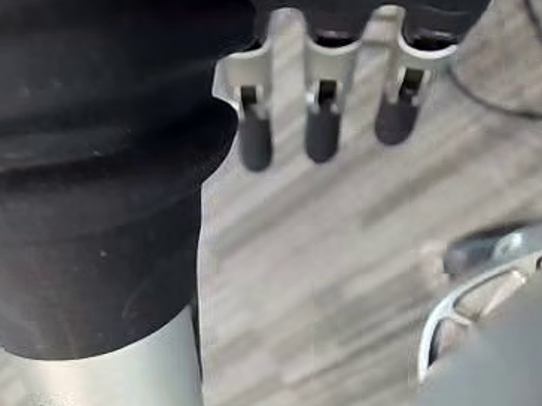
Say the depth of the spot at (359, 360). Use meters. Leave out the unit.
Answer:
0.597
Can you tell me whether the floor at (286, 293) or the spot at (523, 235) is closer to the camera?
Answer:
spot at (523, 235)
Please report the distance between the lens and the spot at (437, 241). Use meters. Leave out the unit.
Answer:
0.554
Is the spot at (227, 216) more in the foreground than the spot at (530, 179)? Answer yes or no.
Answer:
no
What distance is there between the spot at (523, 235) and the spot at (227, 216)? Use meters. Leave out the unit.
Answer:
0.398
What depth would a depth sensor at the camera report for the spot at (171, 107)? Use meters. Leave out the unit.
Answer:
0.056
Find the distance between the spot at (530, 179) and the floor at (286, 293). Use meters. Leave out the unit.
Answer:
0.347
